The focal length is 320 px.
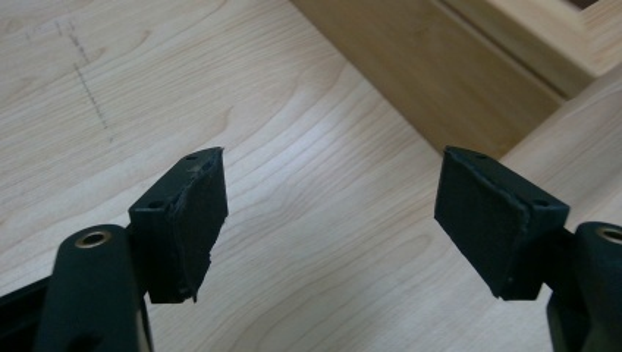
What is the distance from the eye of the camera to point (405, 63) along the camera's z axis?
0.575 feet

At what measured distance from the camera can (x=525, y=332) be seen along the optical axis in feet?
0.492

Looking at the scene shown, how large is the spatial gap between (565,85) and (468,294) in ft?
0.335

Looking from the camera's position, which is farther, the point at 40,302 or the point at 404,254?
the point at 404,254

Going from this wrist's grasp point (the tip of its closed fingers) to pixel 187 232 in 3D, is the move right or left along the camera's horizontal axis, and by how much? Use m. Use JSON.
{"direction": "left", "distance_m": 0.041}

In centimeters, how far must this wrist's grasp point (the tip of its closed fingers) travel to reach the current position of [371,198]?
7.0

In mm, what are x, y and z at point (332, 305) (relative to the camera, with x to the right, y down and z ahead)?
(11, 63, 152)

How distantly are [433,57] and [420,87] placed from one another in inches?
0.83

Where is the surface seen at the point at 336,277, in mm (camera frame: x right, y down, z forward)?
(14, 51, 158)

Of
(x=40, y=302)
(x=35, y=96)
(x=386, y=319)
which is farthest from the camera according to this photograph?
(x=35, y=96)

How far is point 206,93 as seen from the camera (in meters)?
0.206

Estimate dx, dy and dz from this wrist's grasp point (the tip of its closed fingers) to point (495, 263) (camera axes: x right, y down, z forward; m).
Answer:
(0.036, 0.016, -0.033)

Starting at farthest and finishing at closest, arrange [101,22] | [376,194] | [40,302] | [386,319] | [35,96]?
[101,22] → [35,96] → [376,194] → [386,319] → [40,302]

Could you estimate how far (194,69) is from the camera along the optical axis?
0.214 m

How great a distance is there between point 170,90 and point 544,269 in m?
0.211

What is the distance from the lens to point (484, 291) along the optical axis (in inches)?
6.20

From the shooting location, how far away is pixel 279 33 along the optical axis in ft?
0.763

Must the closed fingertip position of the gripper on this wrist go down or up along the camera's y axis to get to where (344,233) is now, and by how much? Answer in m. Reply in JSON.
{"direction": "down", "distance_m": 0.024}

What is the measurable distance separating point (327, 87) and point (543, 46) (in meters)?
0.122

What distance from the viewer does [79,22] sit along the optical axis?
0.231m

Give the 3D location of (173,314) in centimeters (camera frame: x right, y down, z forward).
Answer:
(-6.4, 6.5, 14.8)

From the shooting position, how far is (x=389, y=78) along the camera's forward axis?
0.194 metres

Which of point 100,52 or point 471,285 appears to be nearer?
point 471,285

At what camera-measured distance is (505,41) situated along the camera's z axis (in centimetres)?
12.4

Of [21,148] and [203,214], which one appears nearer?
[203,214]
